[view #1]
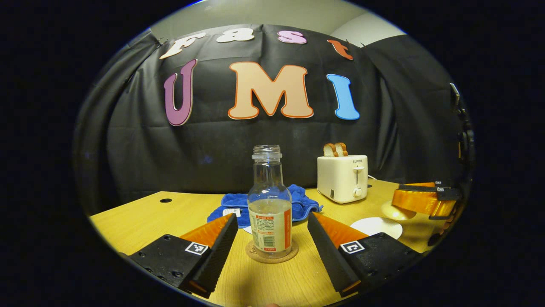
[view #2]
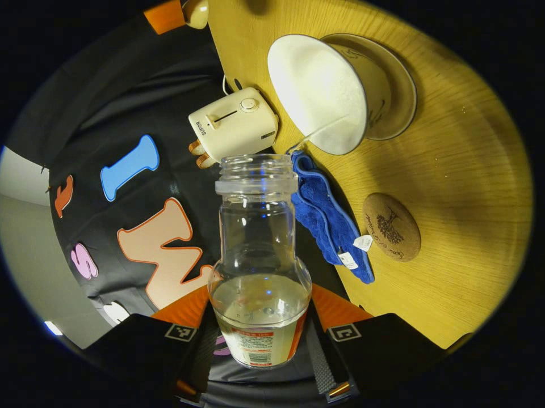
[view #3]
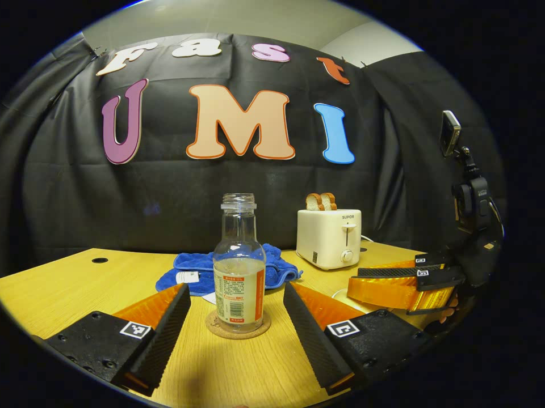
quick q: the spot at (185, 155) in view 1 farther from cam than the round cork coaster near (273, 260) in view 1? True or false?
true
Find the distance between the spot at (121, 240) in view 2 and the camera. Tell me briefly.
413 mm.
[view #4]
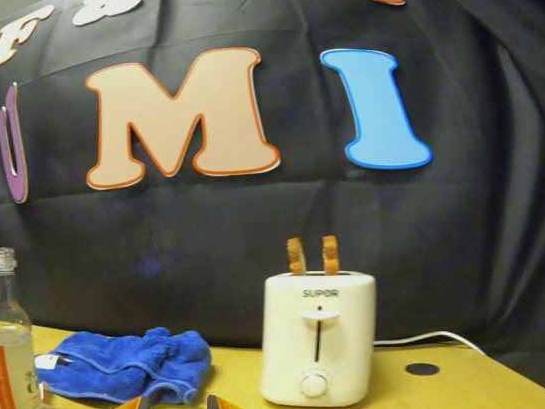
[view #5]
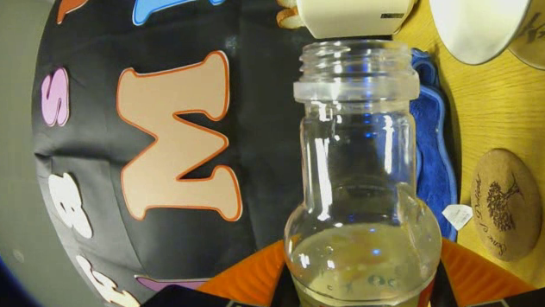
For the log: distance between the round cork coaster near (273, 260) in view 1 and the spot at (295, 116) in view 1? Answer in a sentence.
It comes to 509 mm.
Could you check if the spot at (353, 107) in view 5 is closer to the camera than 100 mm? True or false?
true
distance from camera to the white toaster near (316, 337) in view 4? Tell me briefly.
Maybe 323 mm.
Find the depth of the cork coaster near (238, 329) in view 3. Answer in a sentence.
The cork coaster near (238, 329) in view 3 sits about 170 mm away.
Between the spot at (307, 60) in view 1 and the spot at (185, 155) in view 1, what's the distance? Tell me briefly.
~740 mm
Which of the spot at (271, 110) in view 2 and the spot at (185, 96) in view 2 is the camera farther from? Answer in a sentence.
The spot at (185, 96) in view 2 is further away.
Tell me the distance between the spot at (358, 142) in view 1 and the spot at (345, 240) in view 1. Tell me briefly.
Best guess: 600 mm.
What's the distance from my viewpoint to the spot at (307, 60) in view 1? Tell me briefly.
Depth: 488 mm.
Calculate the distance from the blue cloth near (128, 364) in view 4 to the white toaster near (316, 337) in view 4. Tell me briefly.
Approximately 232 mm.
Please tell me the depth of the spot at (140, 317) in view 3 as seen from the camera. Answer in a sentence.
I'd estimate 67 mm.
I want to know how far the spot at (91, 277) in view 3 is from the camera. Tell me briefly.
Roughly 220 mm from the viewpoint.
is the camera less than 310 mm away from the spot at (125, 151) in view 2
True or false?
false
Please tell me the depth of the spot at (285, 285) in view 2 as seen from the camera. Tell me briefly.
Looks like 86 mm.
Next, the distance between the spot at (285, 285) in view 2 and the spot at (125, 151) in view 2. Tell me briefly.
649 mm
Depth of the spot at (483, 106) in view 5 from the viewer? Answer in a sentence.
The depth is 159 mm.
